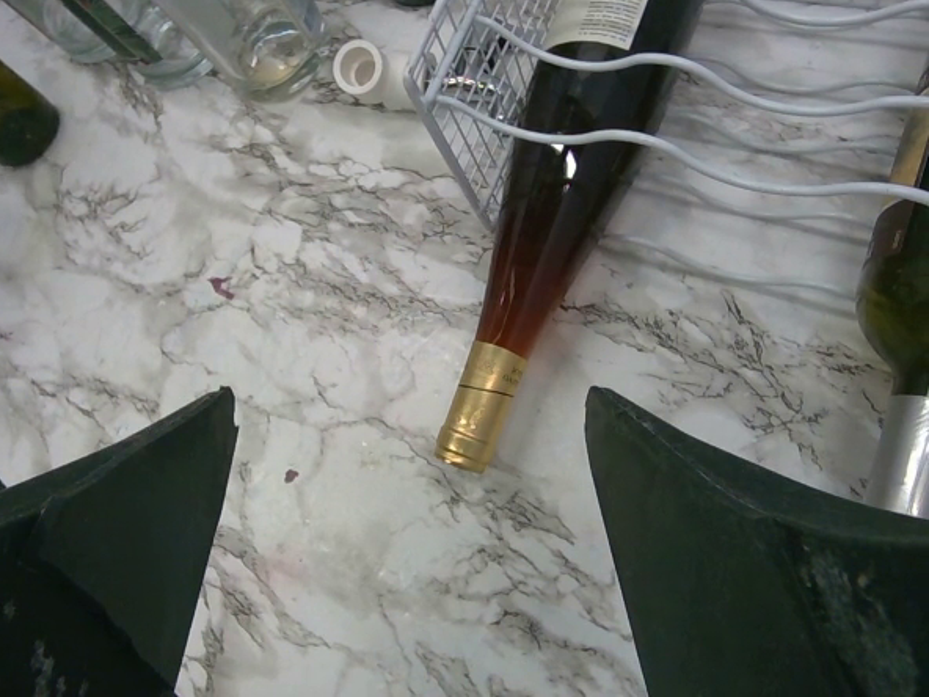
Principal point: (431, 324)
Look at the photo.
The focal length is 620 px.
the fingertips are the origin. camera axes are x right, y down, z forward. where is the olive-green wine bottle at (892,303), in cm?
19.7, -2.8, 10.4
